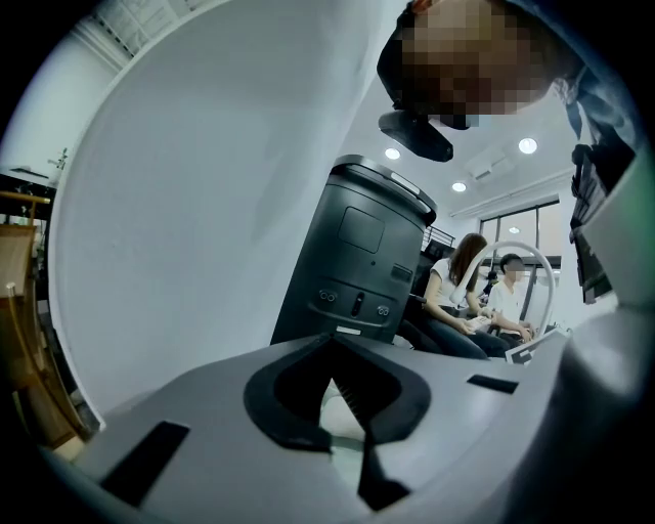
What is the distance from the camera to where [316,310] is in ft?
1.787

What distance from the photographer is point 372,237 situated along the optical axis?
572 millimetres

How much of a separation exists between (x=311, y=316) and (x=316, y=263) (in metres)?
0.196

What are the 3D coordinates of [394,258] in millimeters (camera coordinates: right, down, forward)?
(271, -7, 597)

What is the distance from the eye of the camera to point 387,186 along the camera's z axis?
21.52 inches

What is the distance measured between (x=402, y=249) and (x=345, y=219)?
0.274 meters

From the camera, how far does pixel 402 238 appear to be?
603 millimetres

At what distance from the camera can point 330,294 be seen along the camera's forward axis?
0.554 m

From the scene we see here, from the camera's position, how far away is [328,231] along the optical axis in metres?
0.546

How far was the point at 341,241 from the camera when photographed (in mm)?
550

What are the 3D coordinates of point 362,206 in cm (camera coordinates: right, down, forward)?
(13.3, -20.5, 56.1)

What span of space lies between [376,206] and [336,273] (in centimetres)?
30.6

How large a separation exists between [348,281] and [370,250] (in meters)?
0.148

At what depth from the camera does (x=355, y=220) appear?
55.7 cm

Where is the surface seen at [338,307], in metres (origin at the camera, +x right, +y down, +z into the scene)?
(0.039, 0.177, 0.559)

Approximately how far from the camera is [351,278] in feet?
1.851
